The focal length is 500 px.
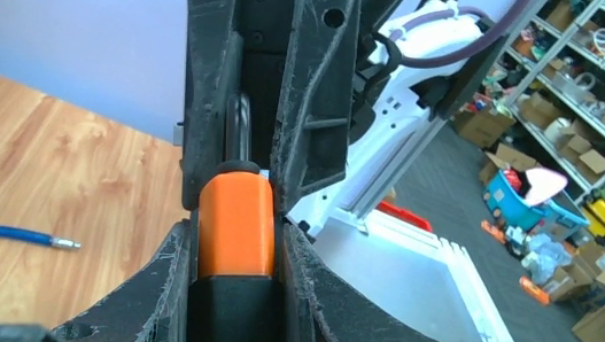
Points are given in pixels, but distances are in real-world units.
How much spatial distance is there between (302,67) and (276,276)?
0.079 meters

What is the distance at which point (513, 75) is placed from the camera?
5183 millimetres

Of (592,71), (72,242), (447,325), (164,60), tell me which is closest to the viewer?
(72,242)

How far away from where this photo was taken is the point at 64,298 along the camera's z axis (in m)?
0.499

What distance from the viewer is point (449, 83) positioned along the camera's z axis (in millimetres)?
542

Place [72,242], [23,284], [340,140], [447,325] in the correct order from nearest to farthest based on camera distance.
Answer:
[340,140]
[23,284]
[72,242]
[447,325]

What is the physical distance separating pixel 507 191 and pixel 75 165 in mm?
3717

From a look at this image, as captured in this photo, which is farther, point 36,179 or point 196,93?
point 36,179

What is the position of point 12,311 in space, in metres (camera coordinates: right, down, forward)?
(-0.285, 0.138, 0.456)

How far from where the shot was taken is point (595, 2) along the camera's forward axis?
469.9 centimetres

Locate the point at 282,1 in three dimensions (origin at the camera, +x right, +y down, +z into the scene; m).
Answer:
(-0.009, -0.070, 0.205)

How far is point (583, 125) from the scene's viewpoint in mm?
4593

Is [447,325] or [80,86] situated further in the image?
[447,325]

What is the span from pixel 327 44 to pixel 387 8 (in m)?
0.134

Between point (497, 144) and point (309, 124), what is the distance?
5140 mm

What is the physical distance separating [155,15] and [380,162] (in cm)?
45.6

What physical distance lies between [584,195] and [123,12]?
4300 mm

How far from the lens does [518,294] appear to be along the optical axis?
3084mm

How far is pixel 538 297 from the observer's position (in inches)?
125.91

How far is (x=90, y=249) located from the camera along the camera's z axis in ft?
1.857

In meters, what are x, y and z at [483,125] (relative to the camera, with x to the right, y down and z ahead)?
(1.693, -0.430, 4.910)

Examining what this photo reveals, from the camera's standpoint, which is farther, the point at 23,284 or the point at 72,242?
the point at 72,242

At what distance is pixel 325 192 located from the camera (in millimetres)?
554
